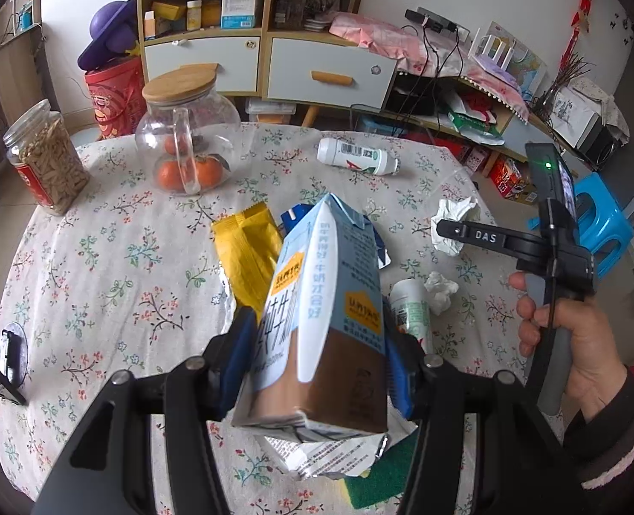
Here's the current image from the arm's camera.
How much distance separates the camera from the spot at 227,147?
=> Roughly 27.7 centimetres.
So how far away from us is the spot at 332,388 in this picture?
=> Roughly 7.1 centimetres.
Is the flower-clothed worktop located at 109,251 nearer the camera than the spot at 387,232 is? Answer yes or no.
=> Yes.
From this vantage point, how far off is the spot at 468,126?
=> Roughly 76.2 centimetres.
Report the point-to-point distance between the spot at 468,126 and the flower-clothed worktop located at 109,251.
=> Roughly 106.7 centimetres.
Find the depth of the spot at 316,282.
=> Roughly 9.4 centimetres.
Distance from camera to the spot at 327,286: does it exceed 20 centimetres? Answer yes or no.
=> No.
